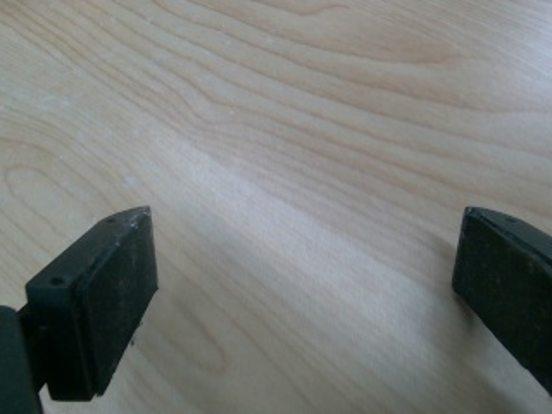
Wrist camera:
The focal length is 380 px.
**Checking: how far is the surface at (371, 171) from my camera right now?**
117 mm

**Is the surface at (344, 78) further back in the scene than the surface at (545, 292)? Return a boolean.**
true

**How far off is the surface at (368, 345) from the surface at (344, 78)?**
90 mm

**Depth reading at the surface at (16, 254)?**
117 mm

**Taking the surface at (368, 345) as the reference, how far behind it is the surface at (290, 80) in depth?**
41 mm

**Please determine how far apart the surface at (290, 80) and the surface at (16, 254) are.**
108 mm

**What is the depth value of the surface at (216, 280)?**
107 mm

